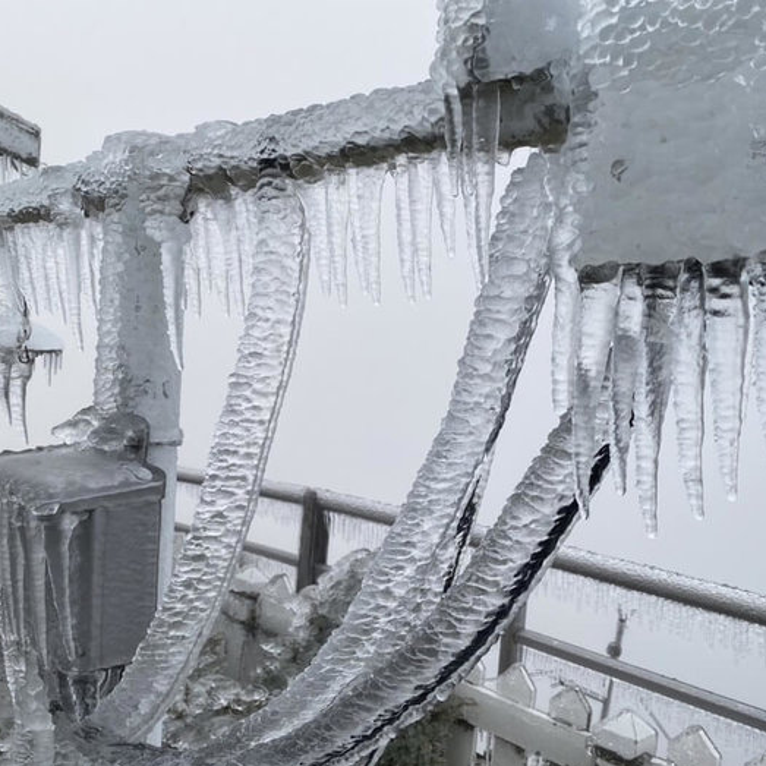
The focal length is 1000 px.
(1) What's the distance from my viewpoint to the ice-covered electrical box seen at (82, 548)? Use a full sentence.
Solution: The depth of the ice-covered electrical box seen at (82, 548) is 1.76m.
(2) Length of the straight line joining the ice-covered beam seen at (369, 132) and the ice-covered electrical box seen at (82, 548)? Use a full sentence.
Solution: A straight line from the ice-covered beam seen at (369, 132) to the ice-covered electrical box seen at (82, 548) would be 0.87m long.
(3) Can you estimate how far the icicle seen at (655, 383) is from the point at (372, 651)? Use a full sentence.
Solution: The estimated distance from the icicle seen at (655, 383) to the point at (372, 651) is 0.60m.
(4) How far away does the icicle seen at (655, 383) sit from the point where this was shot? Use a full sentence.
Solution: The depth of the icicle seen at (655, 383) is 1.12m.
(5) Say which is more distant from the camera: the ice-covered beam seen at (369, 132) or the point at (624, 141). Use a full sentence.
Solution: When the ice-covered beam seen at (369, 132) and the point at (624, 141) are compared by camera distance, the farther is the ice-covered beam seen at (369, 132).
(6) Depth reading at the point at (526, 28)? Use a full sentence.
Solution: The point at (526, 28) has a depth from the camera of 1.22m.
(7) Please tell me the depth of the point at (372, 651) as seen from the camera. Use a full sentence.
Solution: Relative to the camera, the point at (372, 651) sits at a depth of 1.47m.
